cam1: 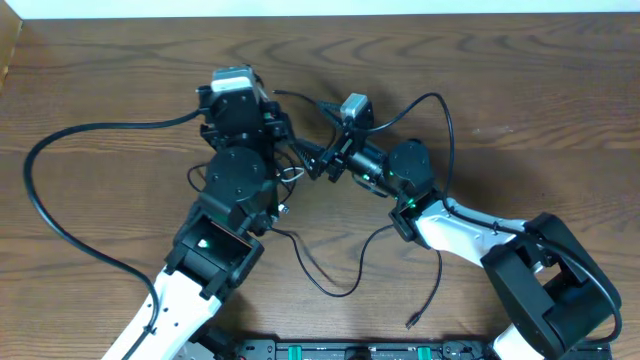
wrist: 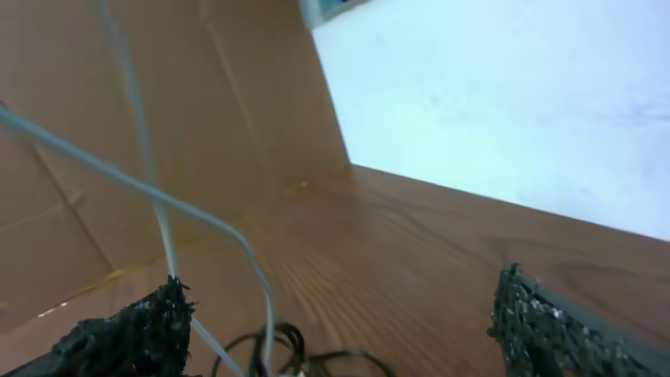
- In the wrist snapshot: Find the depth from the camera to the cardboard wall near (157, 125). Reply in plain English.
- The cardboard wall near (157, 125) is at a depth of 68.1 cm.
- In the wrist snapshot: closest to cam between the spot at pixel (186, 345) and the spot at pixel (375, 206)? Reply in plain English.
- Looking at the spot at pixel (186, 345) and the spot at pixel (375, 206), what sits nearer the lens is the spot at pixel (186, 345).
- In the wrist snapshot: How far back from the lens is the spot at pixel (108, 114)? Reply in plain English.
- Seen from the camera, the spot at pixel (108, 114) lies at a depth of 63.8 cm.
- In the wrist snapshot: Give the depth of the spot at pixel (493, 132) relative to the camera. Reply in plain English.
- The spot at pixel (493, 132) has a depth from the camera of 50.1 cm.
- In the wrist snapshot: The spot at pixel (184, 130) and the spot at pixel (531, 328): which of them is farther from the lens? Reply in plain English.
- Between the spot at pixel (184, 130) and the spot at pixel (531, 328), the one lying at greater depth is the spot at pixel (184, 130).
